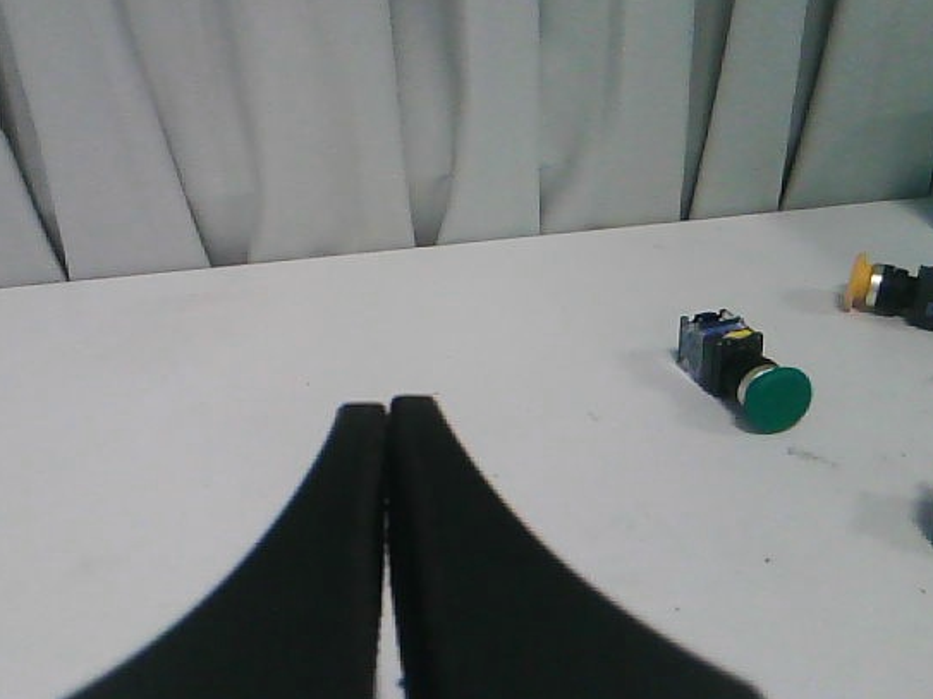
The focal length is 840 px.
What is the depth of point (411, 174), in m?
0.66
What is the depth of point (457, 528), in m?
0.08
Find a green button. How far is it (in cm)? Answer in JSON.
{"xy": [777, 395], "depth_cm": 43.5}
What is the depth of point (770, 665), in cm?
31.8
